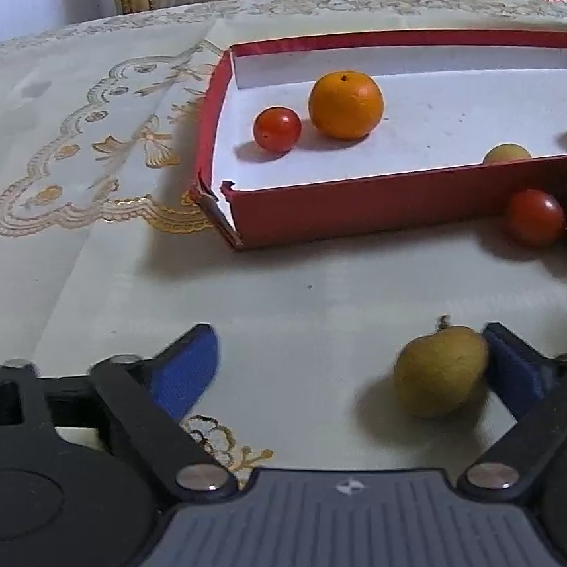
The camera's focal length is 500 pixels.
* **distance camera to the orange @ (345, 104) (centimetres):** 26.9
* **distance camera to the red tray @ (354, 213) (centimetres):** 20.2
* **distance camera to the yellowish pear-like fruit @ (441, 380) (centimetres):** 13.0
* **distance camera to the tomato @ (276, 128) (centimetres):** 26.2
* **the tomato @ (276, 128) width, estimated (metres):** 0.027
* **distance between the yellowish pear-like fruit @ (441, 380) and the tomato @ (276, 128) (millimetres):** 173
